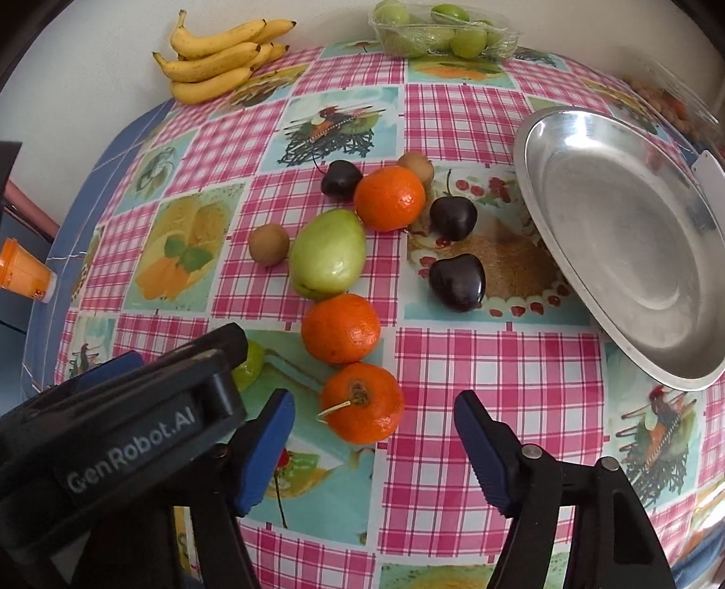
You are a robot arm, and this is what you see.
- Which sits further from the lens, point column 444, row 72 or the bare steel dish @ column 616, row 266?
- Point column 444, row 72, I'd say.
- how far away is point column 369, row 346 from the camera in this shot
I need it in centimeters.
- Approximately 12.9cm.
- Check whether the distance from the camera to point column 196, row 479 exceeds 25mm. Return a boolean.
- true
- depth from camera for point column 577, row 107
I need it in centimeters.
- 16.0cm.
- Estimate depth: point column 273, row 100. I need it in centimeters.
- Around 27.1cm.
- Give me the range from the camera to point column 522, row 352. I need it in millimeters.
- About 135mm from the camera.
